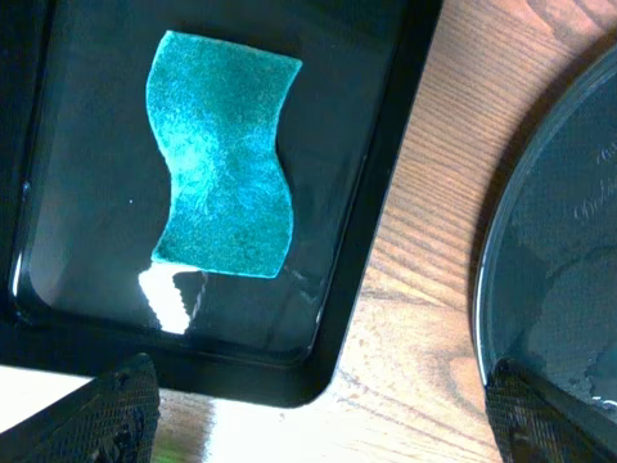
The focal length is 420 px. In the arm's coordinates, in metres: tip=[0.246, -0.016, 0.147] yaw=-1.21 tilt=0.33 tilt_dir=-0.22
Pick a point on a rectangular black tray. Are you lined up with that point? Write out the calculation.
Rectangular black tray: pixel (67, 193)
Spot straight below the gripper: (276, 253)
Error right in the picture ≈ -0.109 m
Error up in the picture ≈ 0.029 m
Picture right, in the arm's axes = (cos(yaw), sin(yaw)) = (cos(-1.21), sin(-1.21)) = (0.353, -0.936)
Picture up, in the arm's axes = (-sin(yaw), cos(yaw)) = (0.936, 0.353)
Move = error right · picture right + error up · picture up = -0.109 · (0.353, -0.936) + 0.029 · (0.936, 0.353) = (-0.011, 0.112) m
New position = tip + move = (0.246, -0.016) + (-0.011, 0.112) = (0.235, 0.096) m
Distance to move = √((-0.011)² + 0.112²) = 0.113 m
Lined up (within 0.02 m)? 0.113 ≥ 0.02, so no
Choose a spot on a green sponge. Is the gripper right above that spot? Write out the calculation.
Green sponge: pixel (219, 85)
Spot straight below the gripper: (276, 253)
Error right in the picture ≈ -0.026 m
Error up in the picture ≈ 0.084 m
Picture right, in the arm's axes = (cos(yaw), sin(yaw)) = (cos(-1.21), sin(-1.21)) = (0.353, -0.936)
Picture up, in the arm's axes = (-sin(yaw), cos(yaw)) = (0.936, 0.353)
Move = error right · picture right + error up · picture up = -0.026 · (0.353, -0.936) + 0.084 · (0.936, 0.353) = (0.069, 0.054) m
New position = tip + move = (0.246, -0.016) + (0.069, 0.054) = (0.315, 0.038) m
Distance to move = √(0.069² + 0.054²) = 0.088 m
Lined up (within 0.02 m)? 0.088 ≥ 0.02, so no
